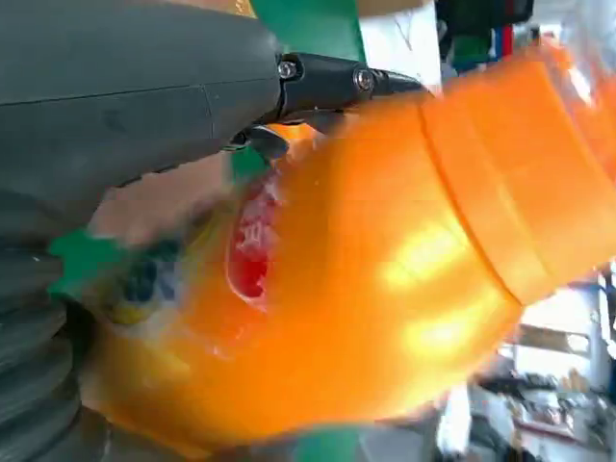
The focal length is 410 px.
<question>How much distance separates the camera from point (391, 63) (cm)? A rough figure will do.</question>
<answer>about 80 cm</answer>
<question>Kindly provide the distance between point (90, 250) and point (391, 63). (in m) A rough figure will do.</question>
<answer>about 0.67 m</answer>
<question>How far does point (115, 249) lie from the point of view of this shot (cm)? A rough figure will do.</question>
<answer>about 34 cm</answer>
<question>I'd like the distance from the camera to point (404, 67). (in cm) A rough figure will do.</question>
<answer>about 86 cm</answer>
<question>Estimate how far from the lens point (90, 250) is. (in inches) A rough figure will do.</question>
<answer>about 13 in</answer>
